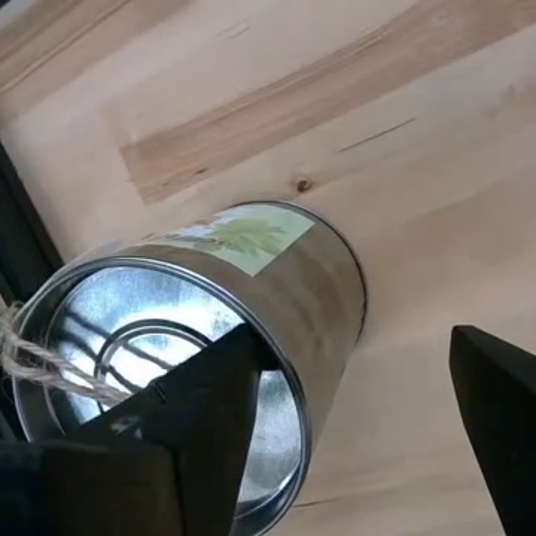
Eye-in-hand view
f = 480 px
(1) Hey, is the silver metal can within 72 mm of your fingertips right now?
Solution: Yep
